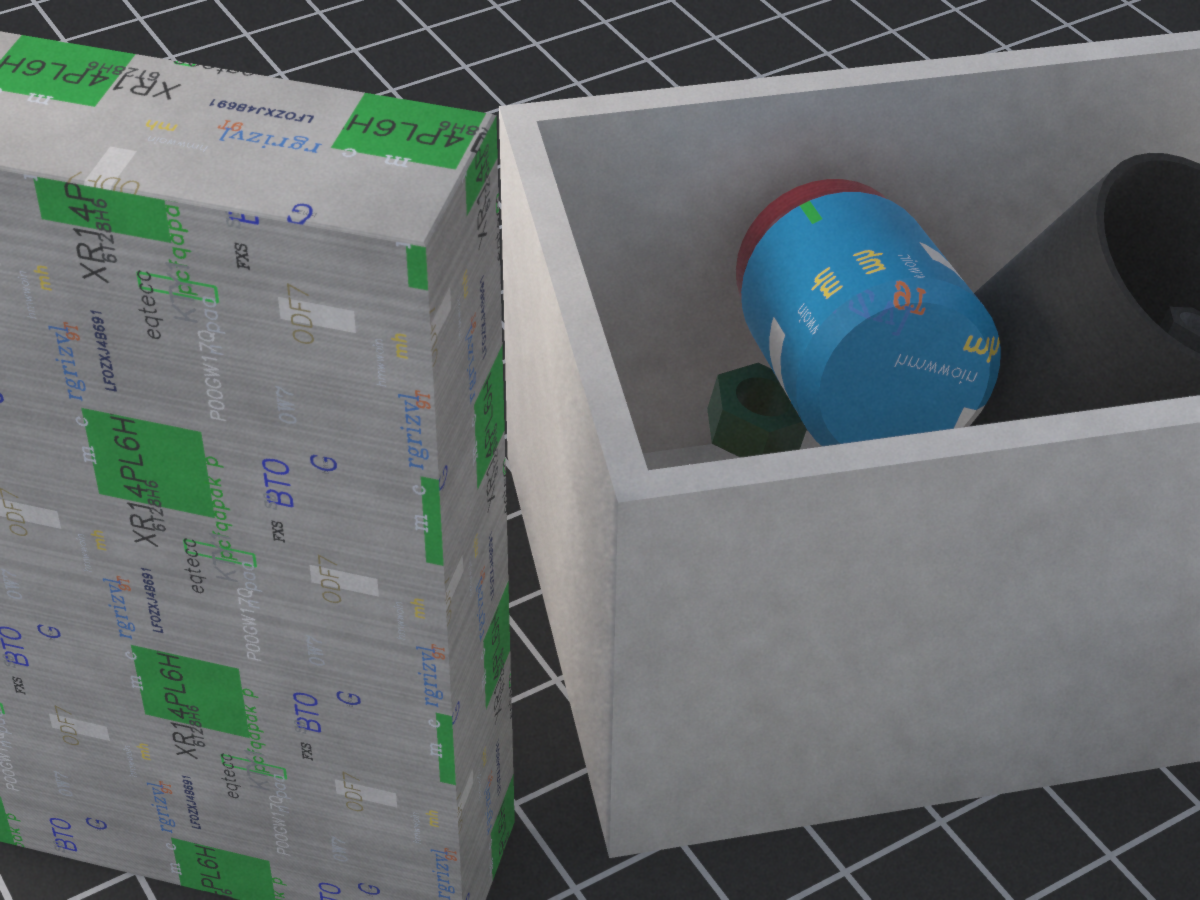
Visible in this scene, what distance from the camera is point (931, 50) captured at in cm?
109.1

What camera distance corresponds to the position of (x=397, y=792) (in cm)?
65.0

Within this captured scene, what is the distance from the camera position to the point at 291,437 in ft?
1.824

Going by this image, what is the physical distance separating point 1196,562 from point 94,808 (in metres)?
0.363

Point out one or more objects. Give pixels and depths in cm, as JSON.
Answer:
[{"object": "jar", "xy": [863, 316], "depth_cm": 69.5}]

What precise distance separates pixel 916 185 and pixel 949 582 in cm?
19.5

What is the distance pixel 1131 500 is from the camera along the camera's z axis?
65.8cm

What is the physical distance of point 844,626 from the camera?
671 millimetres

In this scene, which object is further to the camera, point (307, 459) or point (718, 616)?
point (718, 616)

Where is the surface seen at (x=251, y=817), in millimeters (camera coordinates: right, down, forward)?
(-110, 116, 680)

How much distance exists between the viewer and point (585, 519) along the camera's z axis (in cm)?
68.0

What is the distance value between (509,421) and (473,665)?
22.9 cm

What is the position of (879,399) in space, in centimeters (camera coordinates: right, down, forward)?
(9.2, -1.7, 71.2)

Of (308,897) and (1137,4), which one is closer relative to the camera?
(308,897)

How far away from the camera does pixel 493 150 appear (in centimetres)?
54.2

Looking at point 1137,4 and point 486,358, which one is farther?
point 1137,4

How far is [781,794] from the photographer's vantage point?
2.378 ft

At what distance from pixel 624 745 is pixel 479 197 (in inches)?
8.73
